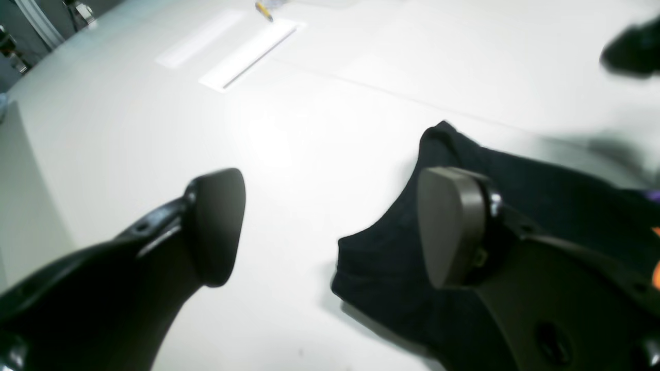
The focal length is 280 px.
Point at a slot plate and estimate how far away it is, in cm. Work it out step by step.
Pixel: (250, 51)
Edges: (209, 86), (289, 20)
Apparent size = sqrt((289 - 209)^2 + (86 - 20)^2) = 104 px
Physical size: about 21.8 cm
Distance = focal length * physical size / apparent size = 280 * 21.8 / 104 = 58.7 cm
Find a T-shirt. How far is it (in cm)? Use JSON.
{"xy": [392, 257], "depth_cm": 24.6}
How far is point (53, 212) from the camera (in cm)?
46.5
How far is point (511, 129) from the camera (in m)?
0.305
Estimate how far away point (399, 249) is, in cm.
24.9
